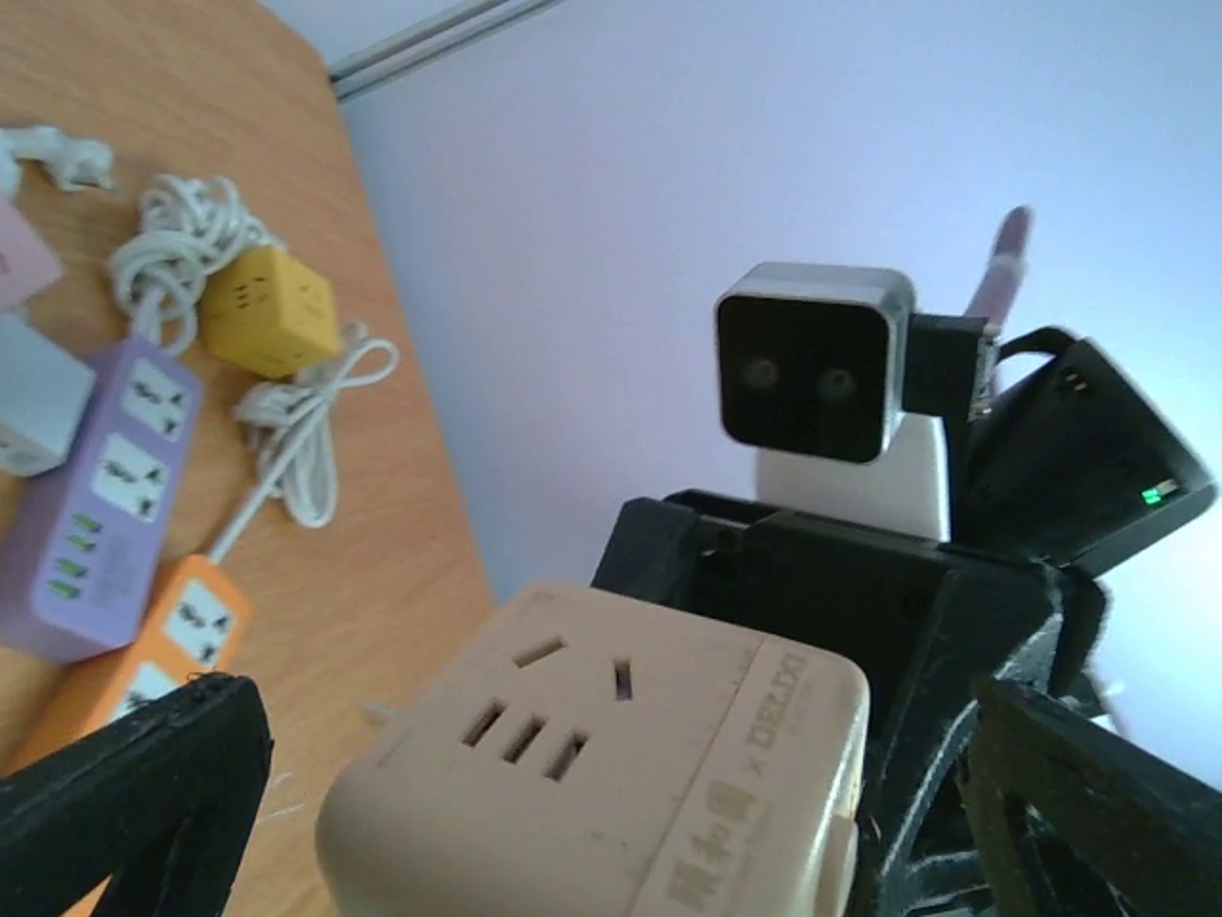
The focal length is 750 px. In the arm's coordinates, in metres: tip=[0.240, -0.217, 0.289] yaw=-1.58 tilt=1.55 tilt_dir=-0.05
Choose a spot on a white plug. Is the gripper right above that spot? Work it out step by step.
White plug: at (44, 381)
Going straight down, the gripper lands at: (609, 717)
Offset right in the picture ≈ -0.050 m
Offset up in the picture ≈ 0.226 m
Picture right, in the arm's axes = (cos(yaw), sin(yaw)) = (cos(-1.58), sin(-1.58)) = (-0.009, -1.000)
Picture up, in the arm's axes = (-sin(yaw), cos(yaw)) = (1.000, -0.009)
Move = offset right × picture right + offset up × picture up = -0.050 × (-0.009, -1.000) + 0.226 × (1.000, -0.009) = (0.226, 0.048) m
Target = tip + move = (0.240, -0.217) + (0.226, 0.048) = (0.466, -0.169) m
Length of the move = √(0.226² + 0.048²) = 0.231 m
Lined up (within 0.02 m)? 0.231 ≥ 0.02, so no
